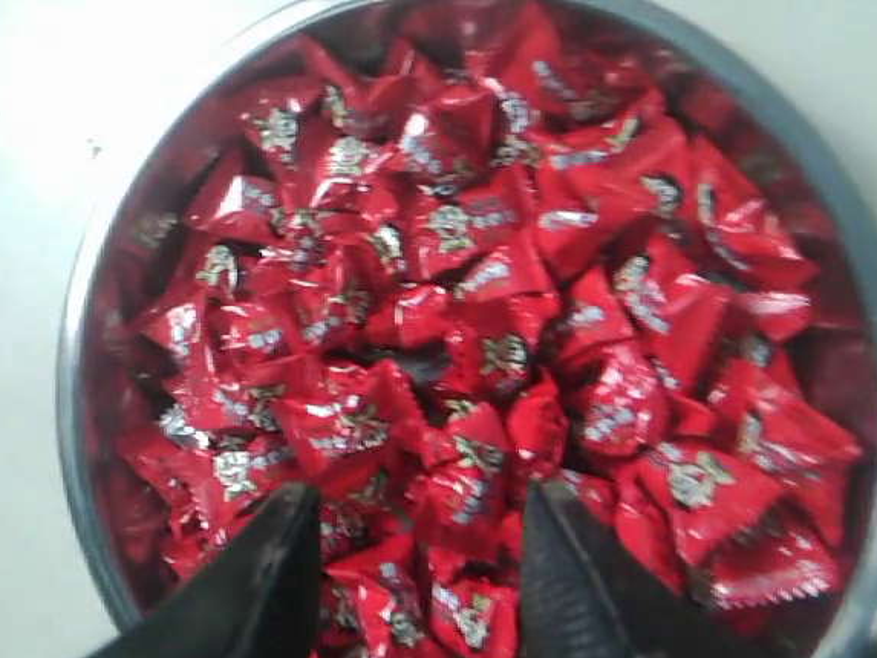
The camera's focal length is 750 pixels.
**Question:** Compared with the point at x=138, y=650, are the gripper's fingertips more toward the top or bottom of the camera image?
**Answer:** top

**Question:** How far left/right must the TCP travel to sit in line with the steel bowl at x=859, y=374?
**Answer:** 0.102 meters to the right

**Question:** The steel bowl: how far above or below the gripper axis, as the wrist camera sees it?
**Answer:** 0.001 meters up

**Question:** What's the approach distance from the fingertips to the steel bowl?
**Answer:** 0.061 meters

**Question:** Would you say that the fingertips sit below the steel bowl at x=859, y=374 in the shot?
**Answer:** yes

